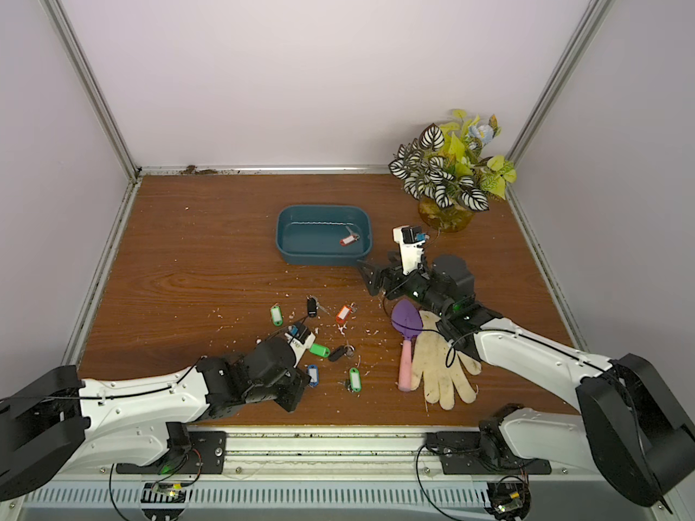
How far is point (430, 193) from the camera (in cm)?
95.3
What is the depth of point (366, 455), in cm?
76.6
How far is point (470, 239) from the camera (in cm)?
108.7
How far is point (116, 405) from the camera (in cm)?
48.2
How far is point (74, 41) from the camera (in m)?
0.927
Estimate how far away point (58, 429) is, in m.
0.427
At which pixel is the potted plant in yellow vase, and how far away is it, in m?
(446, 168), 0.906 m
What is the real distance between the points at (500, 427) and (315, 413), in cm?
34.0
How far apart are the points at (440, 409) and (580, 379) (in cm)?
40.1
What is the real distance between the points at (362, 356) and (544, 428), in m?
0.373
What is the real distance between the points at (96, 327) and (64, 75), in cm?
61.5
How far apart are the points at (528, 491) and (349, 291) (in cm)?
49.5
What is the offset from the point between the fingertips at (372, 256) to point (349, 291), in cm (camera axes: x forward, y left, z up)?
12.6, 3.2, -10.4
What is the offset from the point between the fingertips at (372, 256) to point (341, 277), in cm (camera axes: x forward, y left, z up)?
14.9, 5.0, -7.4
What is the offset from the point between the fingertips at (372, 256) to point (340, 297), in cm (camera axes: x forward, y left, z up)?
11.6, 5.6, -11.6
